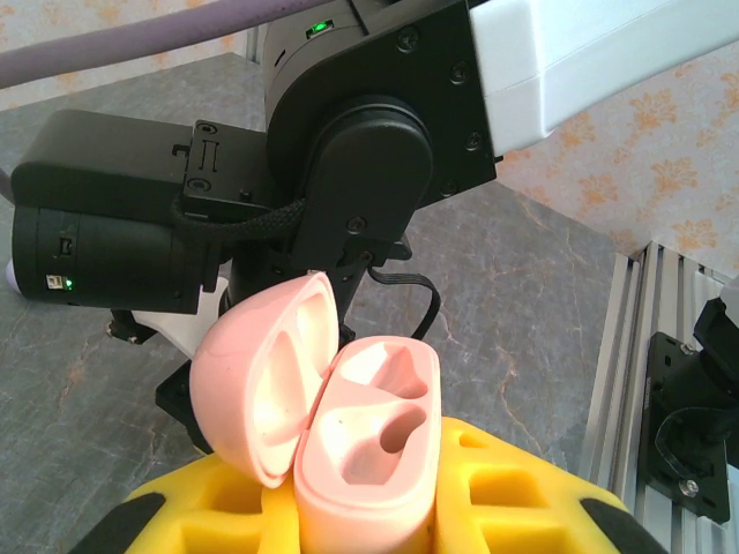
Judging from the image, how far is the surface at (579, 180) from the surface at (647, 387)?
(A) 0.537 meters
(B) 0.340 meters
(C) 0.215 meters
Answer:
(B) 0.340 meters
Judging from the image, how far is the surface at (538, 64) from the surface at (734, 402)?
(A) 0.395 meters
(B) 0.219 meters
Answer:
(A) 0.395 meters
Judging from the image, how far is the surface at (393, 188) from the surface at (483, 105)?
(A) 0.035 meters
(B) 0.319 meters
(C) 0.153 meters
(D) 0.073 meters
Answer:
(A) 0.035 meters
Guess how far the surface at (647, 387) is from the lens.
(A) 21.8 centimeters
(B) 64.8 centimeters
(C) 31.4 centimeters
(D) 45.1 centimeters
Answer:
(D) 45.1 centimeters
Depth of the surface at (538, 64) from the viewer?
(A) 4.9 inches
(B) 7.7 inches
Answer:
(A) 4.9 inches
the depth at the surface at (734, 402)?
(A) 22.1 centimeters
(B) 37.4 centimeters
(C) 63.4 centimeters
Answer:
(B) 37.4 centimeters
